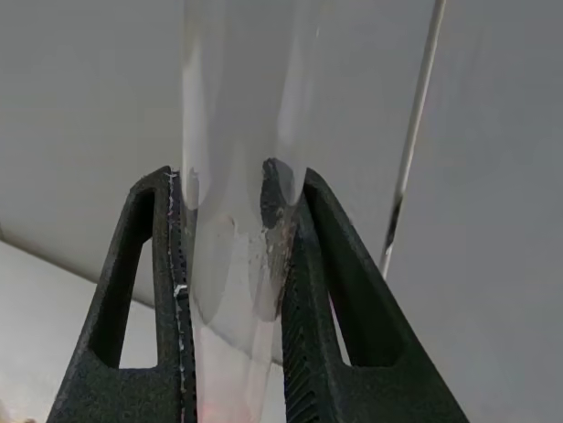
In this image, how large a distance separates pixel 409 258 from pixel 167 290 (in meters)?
0.262

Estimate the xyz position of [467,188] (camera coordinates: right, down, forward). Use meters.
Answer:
(0.096, -0.012, 0.338)

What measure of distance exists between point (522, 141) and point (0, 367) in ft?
1.450

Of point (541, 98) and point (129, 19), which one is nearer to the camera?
point (541, 98)

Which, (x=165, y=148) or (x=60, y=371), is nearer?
(x=165, y=148)

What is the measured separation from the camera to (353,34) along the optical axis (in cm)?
31.1

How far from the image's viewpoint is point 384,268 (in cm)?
39.8

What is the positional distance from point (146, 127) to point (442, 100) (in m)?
0.203

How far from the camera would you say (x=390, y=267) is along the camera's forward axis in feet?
1.296

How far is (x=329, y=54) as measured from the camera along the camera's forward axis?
32.2 cm

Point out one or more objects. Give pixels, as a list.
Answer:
- clear tube [241,57]

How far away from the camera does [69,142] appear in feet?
1.522

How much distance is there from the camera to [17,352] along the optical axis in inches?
19.99

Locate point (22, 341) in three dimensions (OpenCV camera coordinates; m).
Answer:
(-0.239, 0.121, 0.519)

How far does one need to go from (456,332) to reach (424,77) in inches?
7.00

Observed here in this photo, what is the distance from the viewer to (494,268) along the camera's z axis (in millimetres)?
363

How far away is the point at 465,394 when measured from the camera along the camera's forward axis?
438 millimetres

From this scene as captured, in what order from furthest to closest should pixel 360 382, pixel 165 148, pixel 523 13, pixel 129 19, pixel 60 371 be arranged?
pixel 60 371
pixel 165 148
pixel 129 19
pixel 523 13
pixel 360 382
